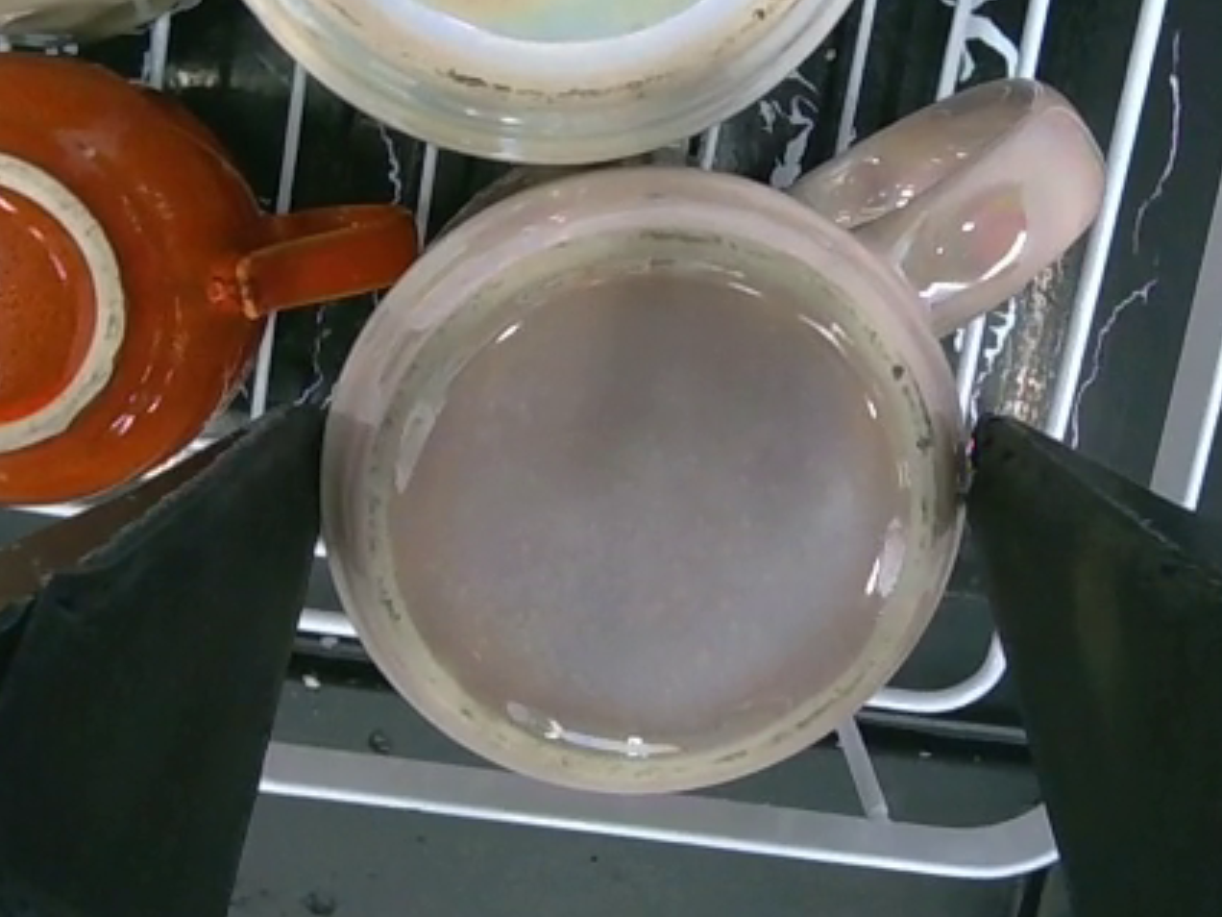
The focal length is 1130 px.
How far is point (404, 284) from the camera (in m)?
0.139
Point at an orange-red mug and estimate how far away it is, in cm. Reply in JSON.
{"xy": [24, 272], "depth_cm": 18.1}
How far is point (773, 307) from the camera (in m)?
0.135
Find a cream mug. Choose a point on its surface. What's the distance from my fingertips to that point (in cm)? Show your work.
Where the fingertips would meet: at (640, 448), depth ≈ 14.9 cm
Cream mug: at (647, 448), depth ≈ 13.7 cm
Forward = object depth - fingertip depth = 13.7 - 14.9 = -1.2 cm
Right of the fingertips ≈ 0.1 cm
Down from the fingertips ≈ -0.1 cm
Total distance = sqrt(forward^2 + right^2 + down^2) = sqrt((-1.2)^2 + 0.1^2 + (-0.1)^2) = 1.2 cm
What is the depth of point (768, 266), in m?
0.134
